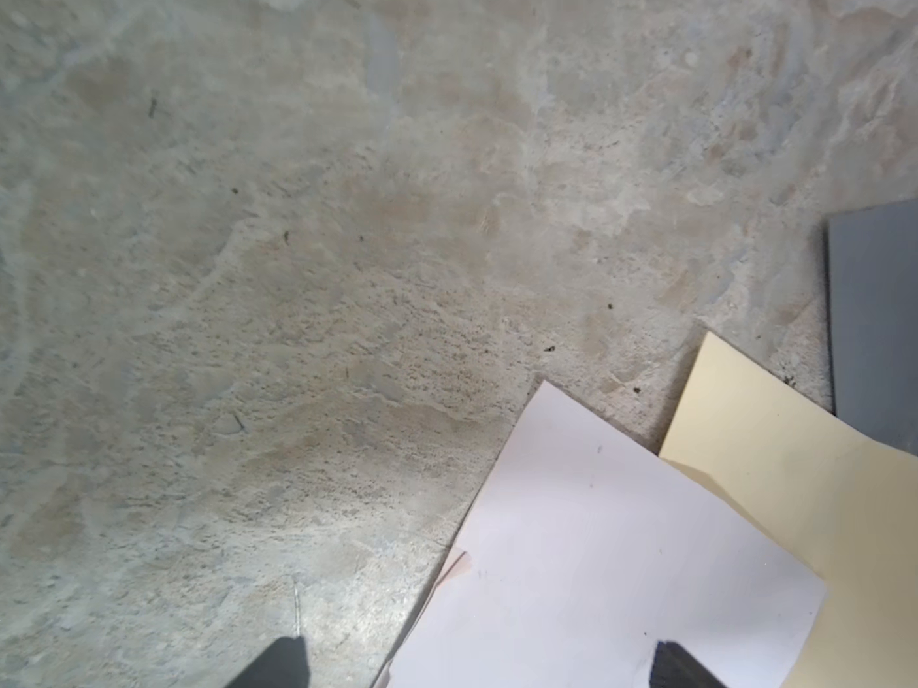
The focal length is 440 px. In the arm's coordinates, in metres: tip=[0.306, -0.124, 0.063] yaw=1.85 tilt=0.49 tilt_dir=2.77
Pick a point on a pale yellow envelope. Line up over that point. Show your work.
Pale yellow envelope: at (824, 487)
Going straight down, the gripper lands at: (421, 555)
Offset right in the picture: about 0.187 m
Offset up in the picture: about 0.008 m
Picture right, in the arm's axes = (cos(yaw), sin(yaw)) = (cos(1.85), sin(1.85)) = (-0.276, 0.961)
Picture up, in the arm's axes = (-sin(yaw), cos(yaw)) = (-0.961, -0.276)
Move = offset right * picture right + offset up * picture up = 0.187 * (-0.276, 0.961) + 0.008 * (-0.961, -0.276) = (-0.059, 0.177) m
New position = tip + move = (0.306, -0.124) + (-0.059, 0.177) = (0.247, 0.053) m
Length of the move = sqrt((-0.059)^2 + 0.177^2) = 0.187 m
Lined up before moving (within 0.02 m)? 0.187 >= 0.02, so no
